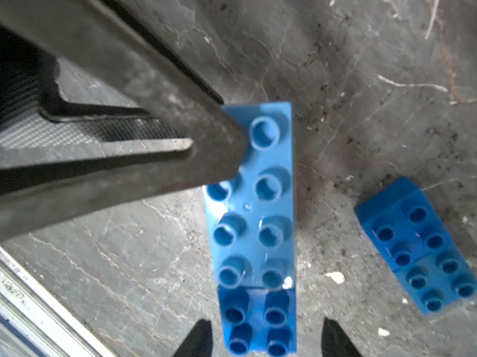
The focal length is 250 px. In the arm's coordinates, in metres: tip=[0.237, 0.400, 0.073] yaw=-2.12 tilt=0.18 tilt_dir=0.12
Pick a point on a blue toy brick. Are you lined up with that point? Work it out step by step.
Blue toy brick: at (402, 224)
Where the gripper would land: (272, 329)
Offset right in the image: about 0.058 m
Offset up in the image: about 0.025 m
Image right, in the arm's axes = (cos(yaw), sin(yaw)) = (cos(-2.12), sin(-2.12)) = (-0.522, -0.853)
Image up, in the arm's axes = (-sin(yaw), cos(yaw)) = (0.853, -0.522)
Move = offset right * image right + offset up * image up = 0.058 * (-0.522, -0.853) + 0.025 * (0.853, -0.522) = (-0.009, -0.063) m
Target = tip + move = (0.237, 0.400) + (-0.009, -0.063) = (0.228, 0.337) m
Distance to move = sqrt((-0.009)^2 + (-0.063)^2) = 0.064 m
Lined up (within 0.02 m)? 0.064 >= 0.02, so no
